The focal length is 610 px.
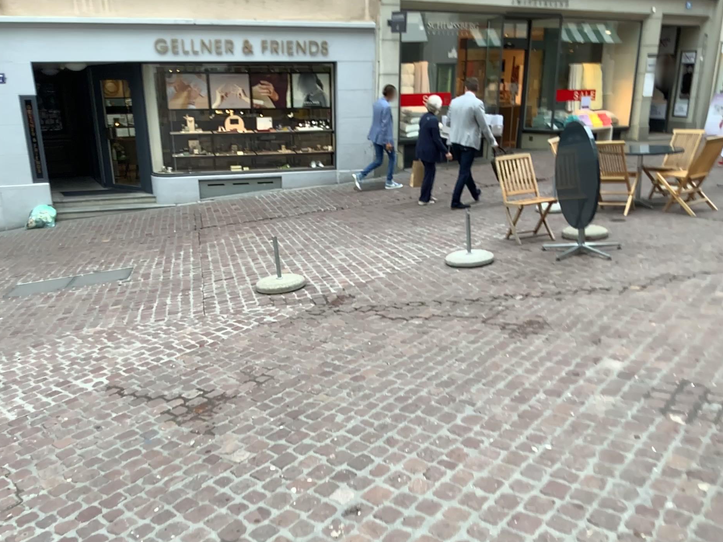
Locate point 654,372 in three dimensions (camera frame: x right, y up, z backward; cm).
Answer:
(153, -53, -323)

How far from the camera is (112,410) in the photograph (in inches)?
135

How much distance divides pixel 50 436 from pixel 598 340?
314 cm

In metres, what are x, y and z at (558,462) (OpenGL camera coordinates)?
(0.80, -0.78, -2.51)

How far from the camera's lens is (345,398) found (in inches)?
128

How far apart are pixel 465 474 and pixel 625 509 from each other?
60 cm

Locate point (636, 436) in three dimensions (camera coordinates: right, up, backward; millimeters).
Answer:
(1178, -710, -2646)

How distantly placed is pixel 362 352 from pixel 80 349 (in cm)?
221

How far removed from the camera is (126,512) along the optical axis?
8.03ft

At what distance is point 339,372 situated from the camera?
362cm

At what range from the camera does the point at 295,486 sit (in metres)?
2.51

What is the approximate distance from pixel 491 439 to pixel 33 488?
6.71 ft

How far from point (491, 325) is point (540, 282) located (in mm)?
1054

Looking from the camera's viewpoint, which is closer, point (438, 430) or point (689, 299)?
point (438, 430)

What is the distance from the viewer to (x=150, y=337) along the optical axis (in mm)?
4618

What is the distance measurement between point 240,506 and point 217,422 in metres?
0.80

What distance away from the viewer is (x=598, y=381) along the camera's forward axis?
3.18 metres

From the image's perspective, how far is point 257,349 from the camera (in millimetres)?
4148

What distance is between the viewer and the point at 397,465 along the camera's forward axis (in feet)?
8.49
